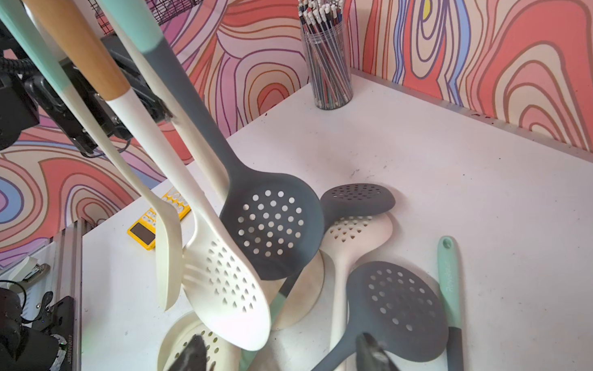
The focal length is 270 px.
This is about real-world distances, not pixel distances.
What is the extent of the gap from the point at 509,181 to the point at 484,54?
0.201m

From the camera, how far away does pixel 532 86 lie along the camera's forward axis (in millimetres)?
428

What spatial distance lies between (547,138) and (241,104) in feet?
1.947

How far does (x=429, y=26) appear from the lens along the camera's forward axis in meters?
0.508

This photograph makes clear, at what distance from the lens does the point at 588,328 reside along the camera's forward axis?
0.893ft

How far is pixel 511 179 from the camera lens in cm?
39.3

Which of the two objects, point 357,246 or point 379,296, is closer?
point 379,296

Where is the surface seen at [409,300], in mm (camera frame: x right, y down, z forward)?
(114, 109, 281)

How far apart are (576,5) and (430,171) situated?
233mm

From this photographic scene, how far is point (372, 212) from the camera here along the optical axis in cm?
35.5

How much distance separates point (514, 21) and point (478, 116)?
0.464ft

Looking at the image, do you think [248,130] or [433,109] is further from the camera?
[248,130]

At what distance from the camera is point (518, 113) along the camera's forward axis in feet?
1.515

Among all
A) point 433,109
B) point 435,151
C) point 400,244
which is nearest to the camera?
point 400,244

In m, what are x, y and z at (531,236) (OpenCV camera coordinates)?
(0.276, 0.057, 0.338)

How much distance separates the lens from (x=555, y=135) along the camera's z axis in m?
0.436

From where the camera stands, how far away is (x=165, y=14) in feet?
1.705

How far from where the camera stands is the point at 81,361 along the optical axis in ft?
1.226

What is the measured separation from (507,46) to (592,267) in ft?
0.980

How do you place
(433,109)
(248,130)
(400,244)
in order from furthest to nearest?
1. (248,130)
2. (433,109)
3. (400,244)

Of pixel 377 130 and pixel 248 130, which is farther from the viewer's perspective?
pixel 248 130

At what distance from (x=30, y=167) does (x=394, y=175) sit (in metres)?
0.681

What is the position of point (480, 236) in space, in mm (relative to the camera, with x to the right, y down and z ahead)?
(227, 60, 353)
